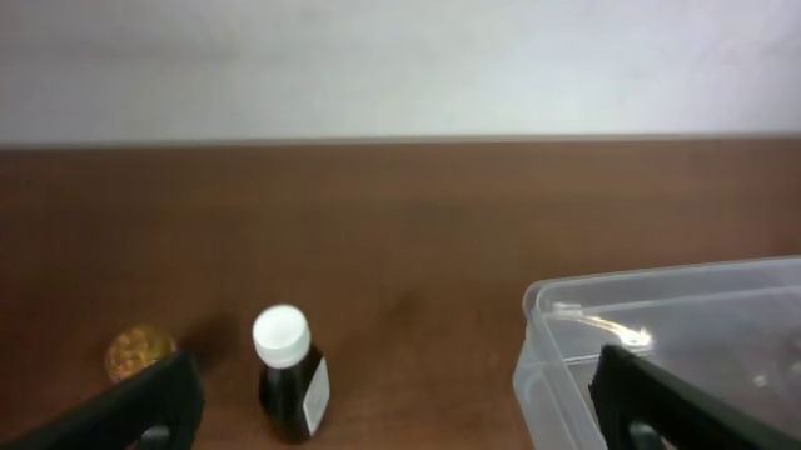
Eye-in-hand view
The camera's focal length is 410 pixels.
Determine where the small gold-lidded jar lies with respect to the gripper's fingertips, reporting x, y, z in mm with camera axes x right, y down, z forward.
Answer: -176, 48, 182
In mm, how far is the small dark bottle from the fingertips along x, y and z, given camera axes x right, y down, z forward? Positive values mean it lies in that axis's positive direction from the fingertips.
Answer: -61, 56, 139
